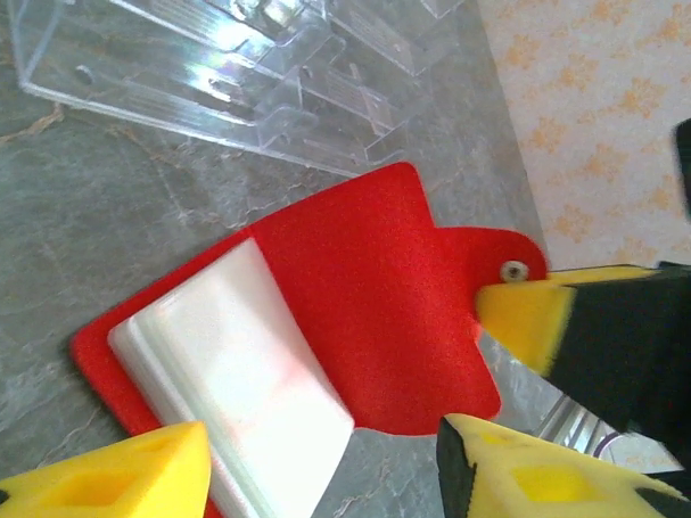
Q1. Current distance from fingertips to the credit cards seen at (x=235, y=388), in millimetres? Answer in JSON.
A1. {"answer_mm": 66}

